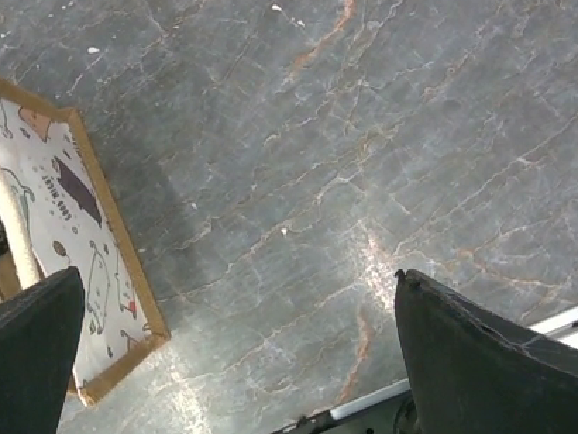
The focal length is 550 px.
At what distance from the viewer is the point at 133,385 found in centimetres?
46.6

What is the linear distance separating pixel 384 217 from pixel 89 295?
24.0 cm

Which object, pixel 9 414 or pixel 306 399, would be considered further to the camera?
pixel 306 399

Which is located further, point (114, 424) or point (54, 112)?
point (114, 424)

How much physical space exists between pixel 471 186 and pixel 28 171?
0.334 metres

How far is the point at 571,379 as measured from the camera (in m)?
0.080

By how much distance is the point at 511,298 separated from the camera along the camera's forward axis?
45.6cm

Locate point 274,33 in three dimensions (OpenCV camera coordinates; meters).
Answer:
(-0.013, -0.153, 0.461)

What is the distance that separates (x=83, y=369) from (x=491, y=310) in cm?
31.8

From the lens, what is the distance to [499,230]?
0.456m

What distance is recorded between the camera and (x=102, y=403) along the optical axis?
1.534 feet

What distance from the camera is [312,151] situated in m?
0.460

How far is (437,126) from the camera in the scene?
457mm

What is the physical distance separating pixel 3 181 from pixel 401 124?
31.0 cm

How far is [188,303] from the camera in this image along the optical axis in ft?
1.524

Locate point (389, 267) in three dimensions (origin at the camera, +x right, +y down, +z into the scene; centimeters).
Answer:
(8.2, 4.1, 45.9)

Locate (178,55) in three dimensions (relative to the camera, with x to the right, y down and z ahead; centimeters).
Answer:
(-9.4, -13.7, 46.3)

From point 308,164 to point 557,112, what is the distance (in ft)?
0.660

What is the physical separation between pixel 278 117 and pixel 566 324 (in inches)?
11.25

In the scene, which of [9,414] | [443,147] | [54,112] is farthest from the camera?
[443,147]

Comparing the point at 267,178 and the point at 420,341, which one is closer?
the point at 420,341

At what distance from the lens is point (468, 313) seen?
0.368ft

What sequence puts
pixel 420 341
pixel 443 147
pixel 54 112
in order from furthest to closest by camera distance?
pixel 443 147, pixel 54 112, pixel 420 341
